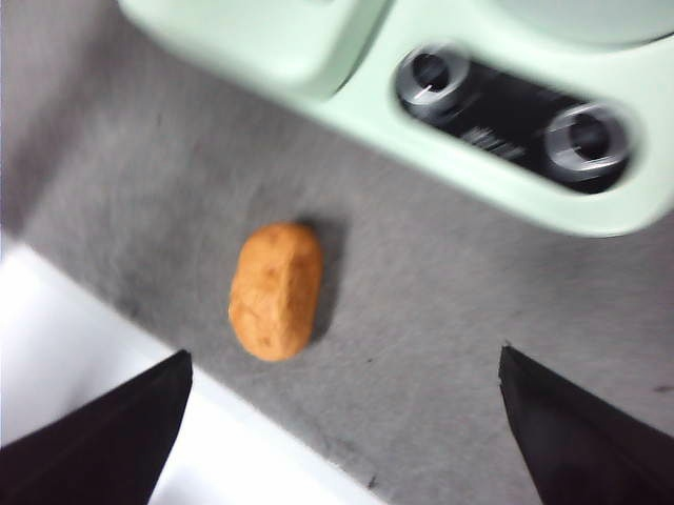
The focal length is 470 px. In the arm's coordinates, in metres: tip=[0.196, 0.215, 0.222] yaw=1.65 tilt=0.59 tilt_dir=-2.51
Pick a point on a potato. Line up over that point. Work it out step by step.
Potato: pixel (277, 278)
Where the gripper would land: (446, 333)
Error right in the image ≈ -0.096 m
Error up in the image ≈ 0.034 m
Image right, in the arm's axes = (cos(yaw), sin(yaw)) = (cos(1.65), sin(1.65)) = (-0.079, 0.997)
Image up, in the arm's axes = (-sin(yaw), cos(yaw)) = (-0.997, -0.079)
Move = error right × image right + error up × image up = -0.096 × (-0.079, 0.997) + 0.034 × (-0.997, -0.079) = (-0.026, -0.098) m
Goal = tip + move = (0.196, 0.215) + (-0.026, -0.098) = (0.170, 0.117) m
Length of the move = √((-0.026)² + (-0.098)²) = 0.101 m
Lined up before the move (within 0.02 m)? 0.101 ≥ 0.02, so no
